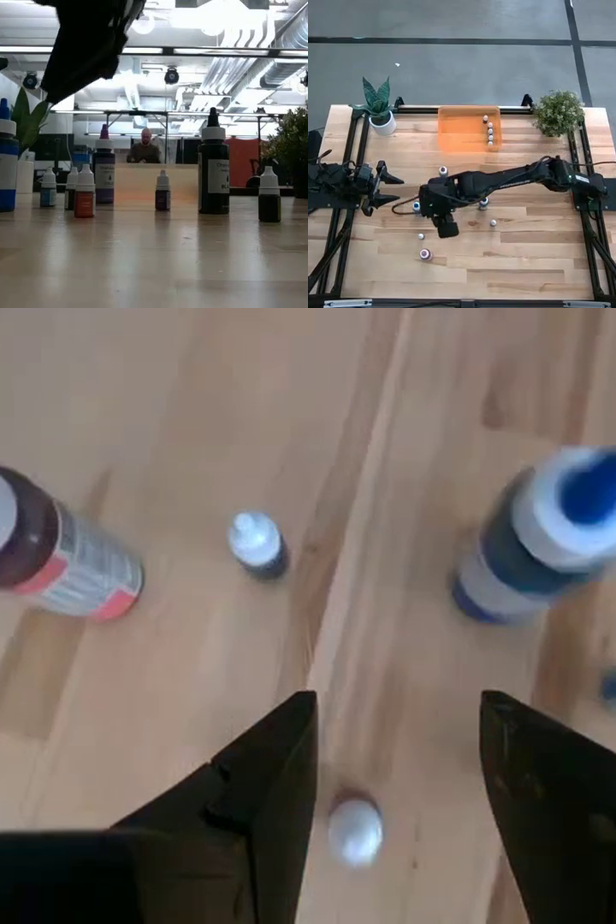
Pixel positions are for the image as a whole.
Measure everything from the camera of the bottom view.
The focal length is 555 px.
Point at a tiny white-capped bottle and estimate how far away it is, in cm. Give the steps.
Position in the image: (355, 828)
Edge pixels: (355, 798), (355, 867)
Apparent span = 867 - 798 = 69 px
True span ~ 2.2 cm
Depth = focal length * true span / apparent span = 555 * 2.2 / 69 = 17.7 cm
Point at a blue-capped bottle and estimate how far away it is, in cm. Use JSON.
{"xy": [546, 531], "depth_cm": 13.3}
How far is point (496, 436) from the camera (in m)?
0.235
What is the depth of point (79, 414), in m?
0.237
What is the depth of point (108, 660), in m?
0.221
